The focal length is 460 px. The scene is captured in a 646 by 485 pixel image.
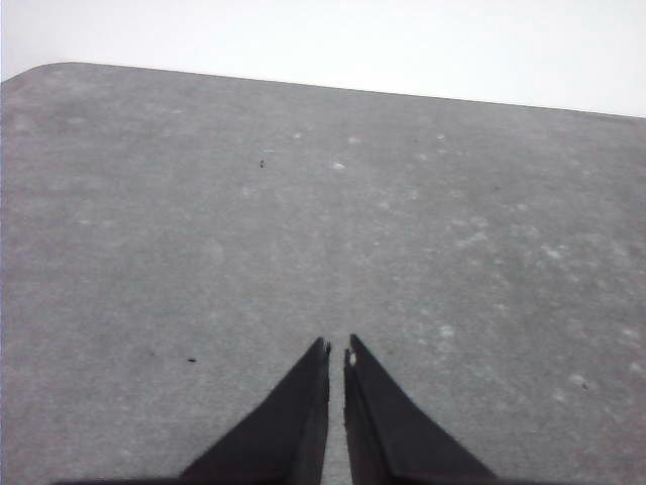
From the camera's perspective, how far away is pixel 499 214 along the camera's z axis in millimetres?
423

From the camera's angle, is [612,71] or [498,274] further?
[612,71]

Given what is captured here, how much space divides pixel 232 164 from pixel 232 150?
0.034 meters

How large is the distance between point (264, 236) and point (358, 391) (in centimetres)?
27.2

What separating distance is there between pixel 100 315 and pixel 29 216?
13.2 centimetres

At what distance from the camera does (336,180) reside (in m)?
0.448

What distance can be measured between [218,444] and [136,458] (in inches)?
6.28

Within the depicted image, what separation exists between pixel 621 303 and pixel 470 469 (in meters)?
0.321

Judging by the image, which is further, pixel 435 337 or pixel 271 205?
pixel 271 205

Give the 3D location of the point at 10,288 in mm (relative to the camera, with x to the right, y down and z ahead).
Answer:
(-200, 29, 283)

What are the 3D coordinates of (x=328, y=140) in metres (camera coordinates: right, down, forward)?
(-0.009, -0.116, 0.528)

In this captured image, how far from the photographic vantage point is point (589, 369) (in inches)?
10.90

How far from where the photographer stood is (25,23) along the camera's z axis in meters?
0.641

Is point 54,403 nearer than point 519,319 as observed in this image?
Yes

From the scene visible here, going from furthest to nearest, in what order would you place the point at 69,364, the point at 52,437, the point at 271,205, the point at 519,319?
the point at 271,205 > the point at 519,319 > the point at 69,364 > the point at 52,437

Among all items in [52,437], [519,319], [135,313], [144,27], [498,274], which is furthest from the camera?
[144,27]

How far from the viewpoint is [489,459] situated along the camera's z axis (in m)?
0.222

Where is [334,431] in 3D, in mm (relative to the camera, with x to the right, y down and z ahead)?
(-1, 94, 228)

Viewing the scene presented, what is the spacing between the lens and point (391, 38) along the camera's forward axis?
0.661m

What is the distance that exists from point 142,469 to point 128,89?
20.86 inches

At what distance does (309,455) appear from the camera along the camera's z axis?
0.271 feet

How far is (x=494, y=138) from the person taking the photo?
23.00 inches

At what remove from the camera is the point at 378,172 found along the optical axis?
473mm
